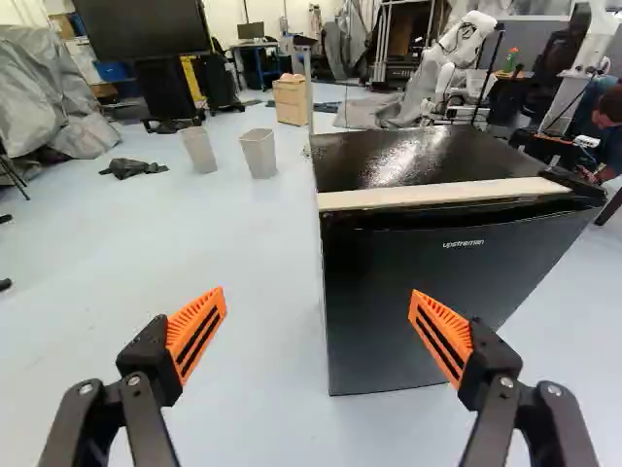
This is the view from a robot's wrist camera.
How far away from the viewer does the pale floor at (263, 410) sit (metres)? 0.85
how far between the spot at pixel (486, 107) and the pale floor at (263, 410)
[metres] 2.75
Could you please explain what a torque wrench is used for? A torque wrench is used to tighten a bolt or nut to a specific torque.
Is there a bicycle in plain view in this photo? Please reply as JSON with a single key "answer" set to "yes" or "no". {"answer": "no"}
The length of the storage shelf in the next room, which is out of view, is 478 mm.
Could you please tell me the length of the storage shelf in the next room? The storage shelf in the next room is 478 mm long.
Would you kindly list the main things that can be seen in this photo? In view are a black mini fridge, two orange-tipped gripper fingers, two pale bins, a wooden box, a large dark screen, a white robot arm, grey sheeting and a person at the right edge.
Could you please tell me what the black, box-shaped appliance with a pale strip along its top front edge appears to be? A mini fridge
